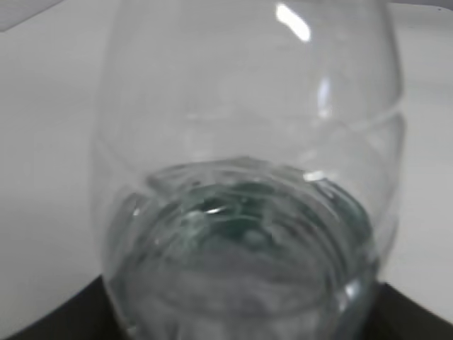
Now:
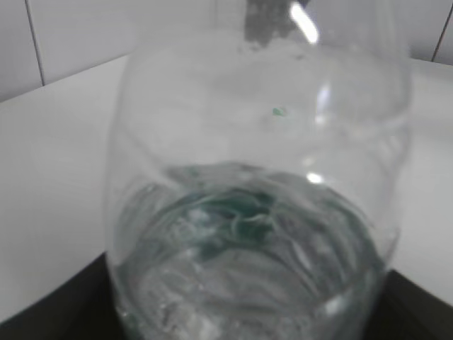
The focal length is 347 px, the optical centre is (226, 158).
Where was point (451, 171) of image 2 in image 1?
[330, 106]
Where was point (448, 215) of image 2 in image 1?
[325, 149]
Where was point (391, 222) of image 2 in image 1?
[275, 166]
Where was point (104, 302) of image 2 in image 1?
on the gripper
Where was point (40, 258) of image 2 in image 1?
out of view
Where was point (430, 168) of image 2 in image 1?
[312, 108]
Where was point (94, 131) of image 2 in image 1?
out of view
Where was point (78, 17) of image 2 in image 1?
out of view
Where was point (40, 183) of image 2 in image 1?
out of view
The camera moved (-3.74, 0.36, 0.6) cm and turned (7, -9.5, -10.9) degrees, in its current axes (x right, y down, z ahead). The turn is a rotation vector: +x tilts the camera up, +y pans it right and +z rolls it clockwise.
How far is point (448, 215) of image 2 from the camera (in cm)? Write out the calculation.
Match in image 1: (325, 149)
Lens distortion: small
With the camera's turn undone = (325, 149) rotated by (-7, 9.5, 10.9) degrees = (387, 218)
Parallax in x = 387 - 448 = -61 px
Pixels from centre = 387 - 226 = 161 px
Depth = (focal length × move right - pixels from centre × move ahead) / parallax = (347 × (-3.74) - 161 × 0.6) / (-61) = (-1297.78 - 96.6) / (-61) = -1394.38 / (-61) = 22.9 cm
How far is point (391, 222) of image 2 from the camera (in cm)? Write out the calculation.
Match in image 1: (275, 166)
Lens distortion: small
With the camera's turn undone = (275, 166) rotated by (-7, 9.5, 10.9) degrees = (330, 225)
Parallax in x = 330 - 391 = -61 px
Pixels from centre = 330 - 226 = 104 px
Depth = (focal length × move right - pixels from centre × move ahead) / parallax = (347 × (-3.74) - 104 × 0.6) / (-61) = (-1297.78 - 62.4) / (-61) = -1360.18 / (-61) = 22.3 cm
